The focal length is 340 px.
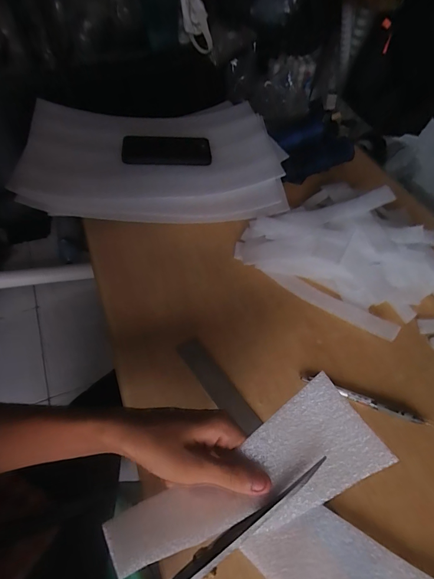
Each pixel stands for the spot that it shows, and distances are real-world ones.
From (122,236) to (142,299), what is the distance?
0.365 ft

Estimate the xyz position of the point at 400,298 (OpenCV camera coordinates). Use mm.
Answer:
(249, 12, 479)

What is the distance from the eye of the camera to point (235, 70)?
1.293 meters

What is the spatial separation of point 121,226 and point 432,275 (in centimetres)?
44.9

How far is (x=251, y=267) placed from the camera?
507mm

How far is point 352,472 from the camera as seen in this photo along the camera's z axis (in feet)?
0.780

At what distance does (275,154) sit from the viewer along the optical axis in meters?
0.612

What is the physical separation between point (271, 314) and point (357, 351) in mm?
118

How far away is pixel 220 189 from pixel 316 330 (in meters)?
0.274

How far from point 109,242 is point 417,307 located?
448mm

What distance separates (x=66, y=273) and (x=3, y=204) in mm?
434

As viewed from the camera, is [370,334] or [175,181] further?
[175,181]

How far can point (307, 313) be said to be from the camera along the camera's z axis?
0.477 m

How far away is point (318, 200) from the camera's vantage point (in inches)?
22.95

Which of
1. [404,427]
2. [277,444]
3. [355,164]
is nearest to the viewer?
[277,444]

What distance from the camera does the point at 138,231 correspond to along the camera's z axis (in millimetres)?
522

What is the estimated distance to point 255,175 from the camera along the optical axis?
0.574m

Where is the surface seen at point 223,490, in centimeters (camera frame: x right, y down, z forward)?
(0.5, 14.6, 24.3)

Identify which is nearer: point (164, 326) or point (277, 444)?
point (277, 444)

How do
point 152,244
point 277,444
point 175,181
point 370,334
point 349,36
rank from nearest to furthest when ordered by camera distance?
point 277,444 → point 370,334 → point 152,244 → point 175,181 → point 349,36

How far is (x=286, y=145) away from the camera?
0.641 meters

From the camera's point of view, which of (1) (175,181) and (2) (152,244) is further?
(1) (175,181)

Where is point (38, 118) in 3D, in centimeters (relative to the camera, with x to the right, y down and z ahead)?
(-30.6, -29.3, 57.9)
